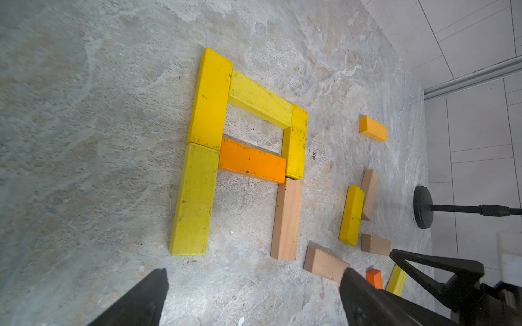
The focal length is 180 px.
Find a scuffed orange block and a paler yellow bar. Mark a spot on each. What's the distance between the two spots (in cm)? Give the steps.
Scuffed orange block: pixel (370, 128), depth ≈ 34.7 cm
Paler yellow bar: pixel (189, 238), depth ≈ 14.8 cm
Offset across the image ≈ 30.4 cm
Depth offset = 34.7 - 14.8 = 19.9 cm
Straight-line distance = √(offset across the image² + depth offset²) = √(30.4² + 19.9²) = 36.3 cm
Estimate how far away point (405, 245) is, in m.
0.434
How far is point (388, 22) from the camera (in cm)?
47.1
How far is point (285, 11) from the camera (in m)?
0.258
